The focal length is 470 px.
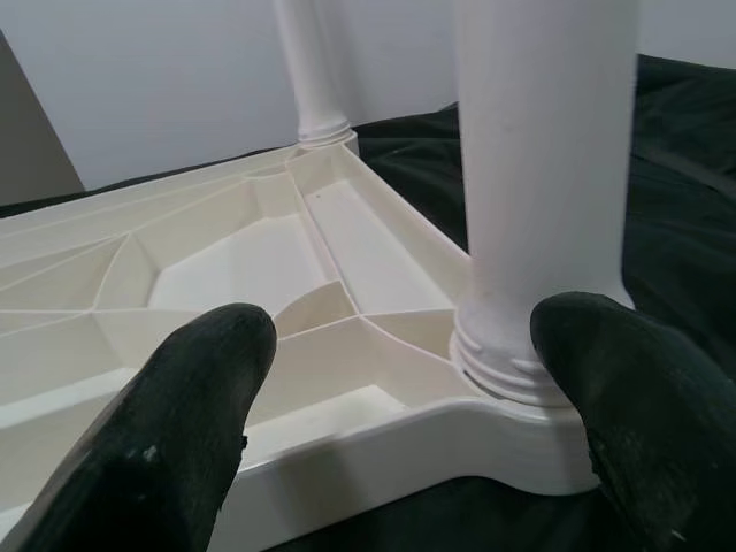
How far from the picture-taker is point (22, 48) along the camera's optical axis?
1.641 ft

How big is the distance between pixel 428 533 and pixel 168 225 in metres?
0.27

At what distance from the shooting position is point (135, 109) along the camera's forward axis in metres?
0.53

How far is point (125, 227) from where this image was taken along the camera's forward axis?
329 mm

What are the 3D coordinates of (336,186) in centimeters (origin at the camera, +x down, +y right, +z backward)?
(-6.6, -2.4, -36.3)

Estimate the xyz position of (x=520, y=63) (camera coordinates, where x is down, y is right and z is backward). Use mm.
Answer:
(-42, 31, -93)

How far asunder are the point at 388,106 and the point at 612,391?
0.49 metres

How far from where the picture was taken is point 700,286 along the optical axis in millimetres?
163

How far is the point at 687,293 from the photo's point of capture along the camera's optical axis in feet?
0.53

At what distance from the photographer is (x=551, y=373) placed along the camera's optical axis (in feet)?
0.32

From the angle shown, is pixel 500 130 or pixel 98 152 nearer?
pixel 500 130

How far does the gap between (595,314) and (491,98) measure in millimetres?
50

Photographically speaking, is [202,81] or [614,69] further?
[202,81]

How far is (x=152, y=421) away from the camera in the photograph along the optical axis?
0.06 metres

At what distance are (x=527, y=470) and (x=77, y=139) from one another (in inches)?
23.81

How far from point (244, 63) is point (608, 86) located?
1.574 ft

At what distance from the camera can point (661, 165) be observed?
26.9 cm

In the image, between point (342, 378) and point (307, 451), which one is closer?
point (307, 451)

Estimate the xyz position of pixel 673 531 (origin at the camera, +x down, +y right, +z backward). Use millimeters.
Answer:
(35, 41, -62)

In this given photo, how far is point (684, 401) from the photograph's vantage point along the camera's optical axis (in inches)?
2.41

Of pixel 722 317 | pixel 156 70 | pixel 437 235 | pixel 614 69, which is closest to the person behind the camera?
pixel 614 69

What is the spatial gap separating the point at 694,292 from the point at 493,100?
0.12m

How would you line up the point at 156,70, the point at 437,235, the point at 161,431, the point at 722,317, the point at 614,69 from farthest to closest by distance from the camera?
the point at 156,70 > the point at 437,235 > the point at 722,317 > the point at 614,69 > the point at 161,431
